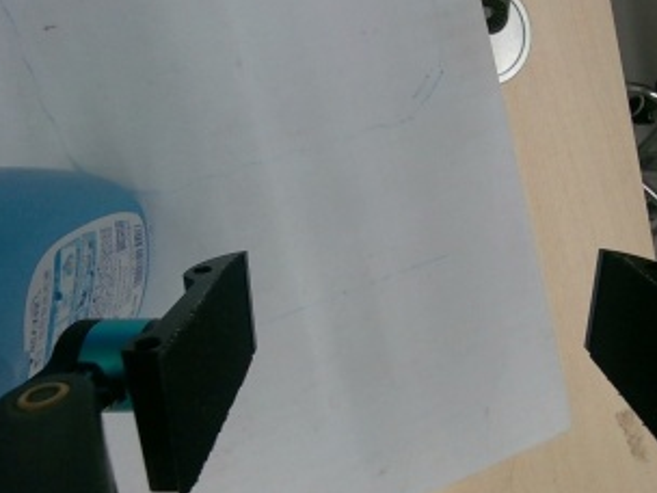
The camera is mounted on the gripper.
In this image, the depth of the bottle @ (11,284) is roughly 4 in.
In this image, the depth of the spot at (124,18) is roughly 8 in.
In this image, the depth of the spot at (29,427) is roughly 2 in.
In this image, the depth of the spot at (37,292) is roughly 4 in.
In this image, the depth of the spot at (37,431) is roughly 2 in.
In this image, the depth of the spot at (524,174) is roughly 10 in.
